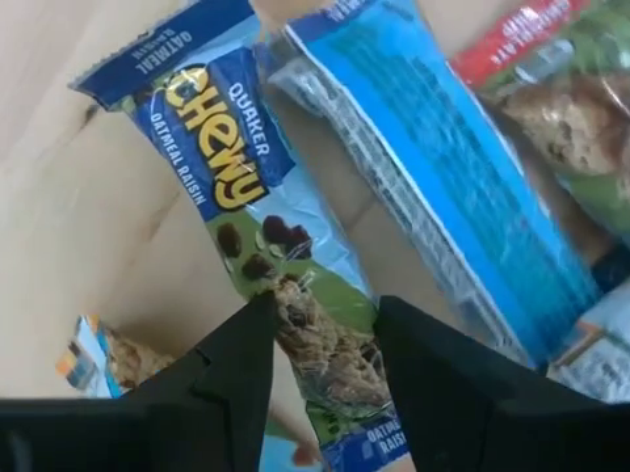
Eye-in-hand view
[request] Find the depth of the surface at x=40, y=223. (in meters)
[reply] 0.12 m
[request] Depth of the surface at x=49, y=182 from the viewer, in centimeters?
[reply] 12 cm
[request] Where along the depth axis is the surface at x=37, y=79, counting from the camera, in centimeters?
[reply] 11 cm
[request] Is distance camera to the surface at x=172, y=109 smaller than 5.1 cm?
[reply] No
